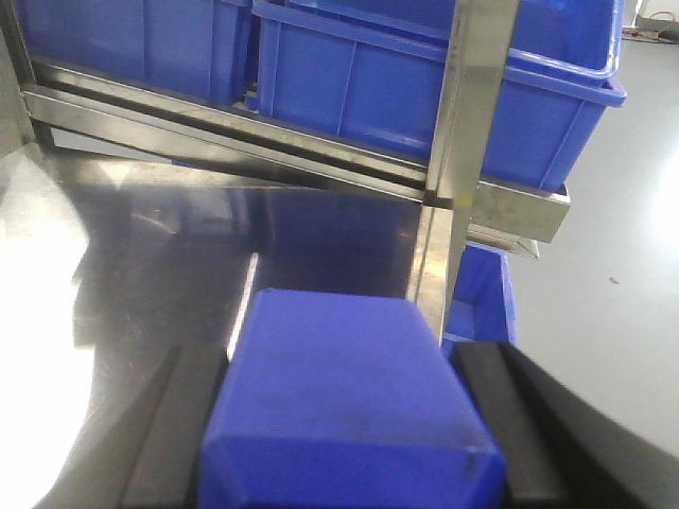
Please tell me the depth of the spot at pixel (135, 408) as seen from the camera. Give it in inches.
3.6 inches.
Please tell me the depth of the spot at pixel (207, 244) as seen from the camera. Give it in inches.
22.8 inches.
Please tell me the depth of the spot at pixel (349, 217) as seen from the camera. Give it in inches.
25.2 inches.
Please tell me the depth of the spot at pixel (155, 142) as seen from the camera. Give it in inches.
28.5 inches.
